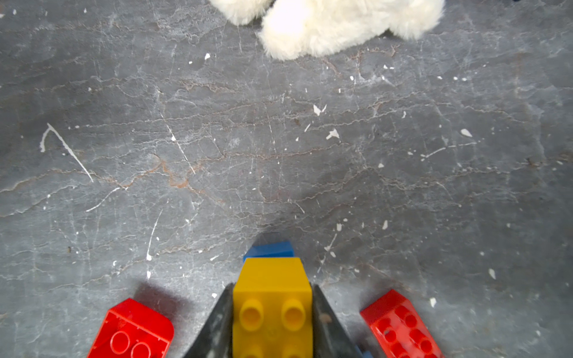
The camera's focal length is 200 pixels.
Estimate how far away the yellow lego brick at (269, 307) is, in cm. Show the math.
Physical size: about 2.8 cm
Endpoints: (233, 307), (311, 307)
Size in pixels = 311 - 233 = 78 px
Distance from the camera = focal length * physical size / size in pixels = 200 * 2.8 / 78 = 7.2 cm
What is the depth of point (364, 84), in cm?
17.6
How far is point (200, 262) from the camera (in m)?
0.159
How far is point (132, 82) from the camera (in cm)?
18.2
